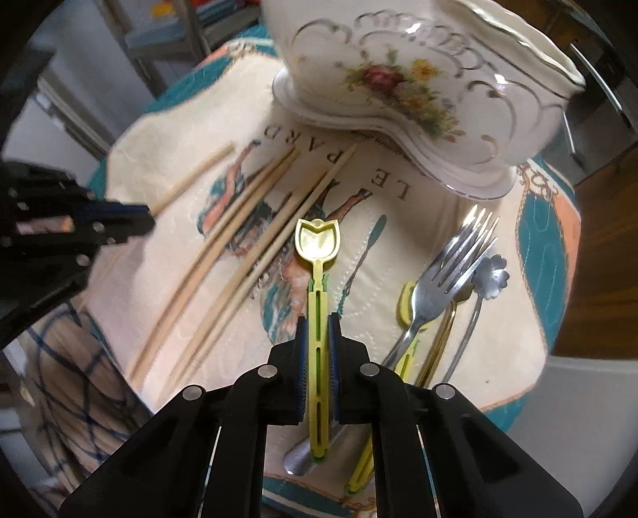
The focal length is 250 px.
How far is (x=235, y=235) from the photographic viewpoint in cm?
13.9

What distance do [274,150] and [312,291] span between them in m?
0.098

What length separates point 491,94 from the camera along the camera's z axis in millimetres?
60

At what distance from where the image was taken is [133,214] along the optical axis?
4.87 inches

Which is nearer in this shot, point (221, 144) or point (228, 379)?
point (228, 379)

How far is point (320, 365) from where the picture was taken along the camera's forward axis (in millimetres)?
112

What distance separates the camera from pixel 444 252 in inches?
5.24

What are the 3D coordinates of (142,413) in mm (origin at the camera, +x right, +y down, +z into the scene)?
(-127, 108, 116)

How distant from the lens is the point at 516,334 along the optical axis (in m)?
0.122

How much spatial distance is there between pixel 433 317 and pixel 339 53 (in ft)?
0.466

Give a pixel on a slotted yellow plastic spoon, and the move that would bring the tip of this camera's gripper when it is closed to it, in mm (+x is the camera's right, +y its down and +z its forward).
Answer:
(317, 239), offset (-2, -50, 7)

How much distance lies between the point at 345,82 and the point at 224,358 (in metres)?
0.164

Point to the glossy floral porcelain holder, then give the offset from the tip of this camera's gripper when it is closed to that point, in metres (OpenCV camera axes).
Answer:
[399, 80], offset (0.036, -0.122, -0.043)

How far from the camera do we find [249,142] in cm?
15.4

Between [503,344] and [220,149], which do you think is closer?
[503,344]

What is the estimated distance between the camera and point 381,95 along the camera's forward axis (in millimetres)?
104

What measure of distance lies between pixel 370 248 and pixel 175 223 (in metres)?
0.126

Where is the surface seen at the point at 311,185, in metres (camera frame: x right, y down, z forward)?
(-0.005, -0.048, 0.145)
